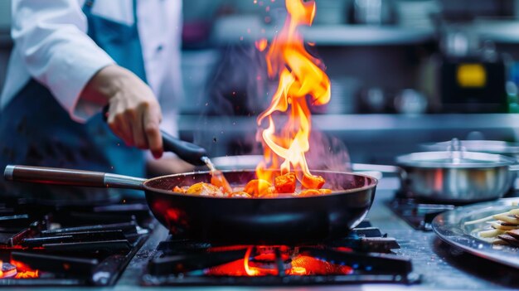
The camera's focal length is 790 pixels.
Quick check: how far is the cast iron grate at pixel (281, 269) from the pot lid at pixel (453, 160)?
about 524 millimetres

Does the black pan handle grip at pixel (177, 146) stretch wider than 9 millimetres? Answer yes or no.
yes

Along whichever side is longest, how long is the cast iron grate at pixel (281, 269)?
about 291 millimetres

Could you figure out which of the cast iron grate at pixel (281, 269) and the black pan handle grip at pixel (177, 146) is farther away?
the black pan handle grip

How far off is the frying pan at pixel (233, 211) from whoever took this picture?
about 880 millimetres

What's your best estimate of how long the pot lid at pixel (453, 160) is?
about 192 millimetres

